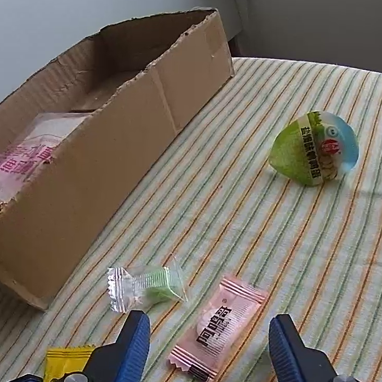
Question: How far does the camera sit from the pink candy @ (217, 330) (millimeters)? Reply in plain English.
Answer: The z-distance from the camera to the pink candy @ (217, 330) is 127 mm.

Question: How far does the camera sit from the green jelly cup @ (316, 154) (millimeters)? Reply in plain English.
Answer: The z-distance from the camera to the green jelly cup @ (316, 154) is 165 mm.

Question: How far does the camera sit from the spot at (249, 281) (millimeters)? Reply in plain English.
Answer: The z-distance from the camera to the spot at (249, 281) is 143 mm.

Question: How far does the camera sit from the spot at (84, 51) (millimeters)? Reply in plain English.
Answer: The z-distance from the camera to the spot at (84, 51) is 327 mm.

Question: How far does the camera sit from the spot at (155, 182) (millimeters)? Reply in plain English.
Answer: The z-distance from the camera to the spot at (155, 182) is 208 mm.

